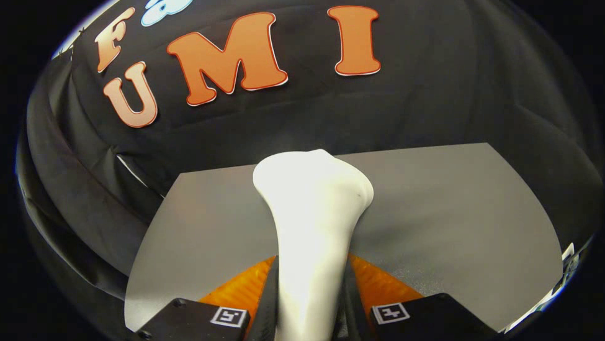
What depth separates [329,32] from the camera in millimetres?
501

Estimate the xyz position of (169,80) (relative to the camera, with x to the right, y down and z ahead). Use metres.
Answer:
(-0.479, -0.366, 0.515)

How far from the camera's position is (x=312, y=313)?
8.2 cm

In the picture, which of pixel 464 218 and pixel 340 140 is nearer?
pixel 464 218

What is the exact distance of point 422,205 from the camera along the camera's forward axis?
0.155 metres

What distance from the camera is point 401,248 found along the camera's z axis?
0.424 feet

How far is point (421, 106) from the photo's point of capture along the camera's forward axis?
0.701 meters

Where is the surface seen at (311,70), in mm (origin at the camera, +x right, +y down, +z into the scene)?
(28, -384, 590)

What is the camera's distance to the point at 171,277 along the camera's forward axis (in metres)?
0.136

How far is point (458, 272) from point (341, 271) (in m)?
0.094

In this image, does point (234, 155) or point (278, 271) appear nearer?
point (278, 271)

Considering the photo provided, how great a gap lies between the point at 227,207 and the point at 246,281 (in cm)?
12.4

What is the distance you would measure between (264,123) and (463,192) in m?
0.665

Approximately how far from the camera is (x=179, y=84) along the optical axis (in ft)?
1.763

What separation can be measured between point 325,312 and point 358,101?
0.745m

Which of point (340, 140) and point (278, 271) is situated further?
point (340, 140)

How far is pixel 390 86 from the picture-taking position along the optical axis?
2.138 ft
